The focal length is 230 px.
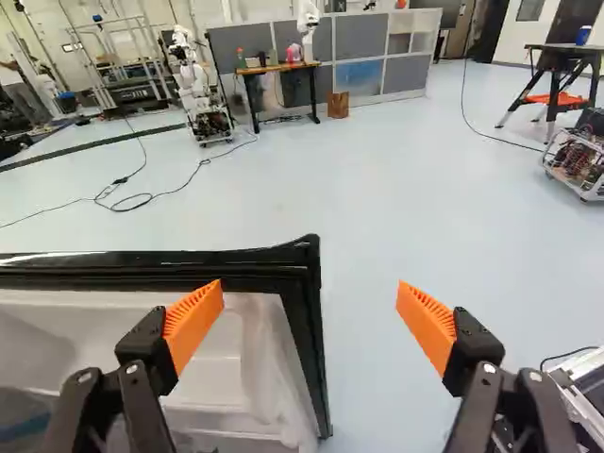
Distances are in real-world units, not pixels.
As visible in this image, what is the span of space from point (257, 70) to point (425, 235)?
2.923 meters

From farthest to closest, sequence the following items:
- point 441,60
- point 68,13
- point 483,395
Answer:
point 441,60 → point 68,13 → point 483,395

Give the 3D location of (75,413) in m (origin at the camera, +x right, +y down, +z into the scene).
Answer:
(-0.091, 0.068, 0.082)

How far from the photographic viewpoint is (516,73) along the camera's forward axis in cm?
538.7

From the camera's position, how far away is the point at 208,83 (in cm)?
256.4

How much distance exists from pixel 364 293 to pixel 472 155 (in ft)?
6.586

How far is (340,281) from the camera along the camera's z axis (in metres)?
1.159

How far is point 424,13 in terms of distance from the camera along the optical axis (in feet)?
10.545

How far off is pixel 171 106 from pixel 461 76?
22.222 feet

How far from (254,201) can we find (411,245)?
1.208 meters

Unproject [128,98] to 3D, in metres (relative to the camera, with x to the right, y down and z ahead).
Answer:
(-3.912, -2.950, 4.702)

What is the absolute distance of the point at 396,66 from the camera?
3.559m

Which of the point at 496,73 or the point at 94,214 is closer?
the point at 94,214

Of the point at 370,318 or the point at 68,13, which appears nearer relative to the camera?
the point at 370,318

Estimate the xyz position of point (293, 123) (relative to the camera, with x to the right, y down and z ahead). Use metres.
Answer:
(-0.286, -1.736, 3.440)

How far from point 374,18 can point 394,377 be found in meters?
4.309

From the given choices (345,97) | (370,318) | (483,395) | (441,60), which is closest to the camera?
(483,395)

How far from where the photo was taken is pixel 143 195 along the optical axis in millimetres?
2023

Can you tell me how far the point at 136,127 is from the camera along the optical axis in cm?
398.1

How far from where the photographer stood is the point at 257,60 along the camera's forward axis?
2964 millimetres

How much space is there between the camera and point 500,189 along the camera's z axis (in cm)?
171.0

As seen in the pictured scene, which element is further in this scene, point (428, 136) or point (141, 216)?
point (428, 136)

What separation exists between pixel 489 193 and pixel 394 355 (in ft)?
4.943
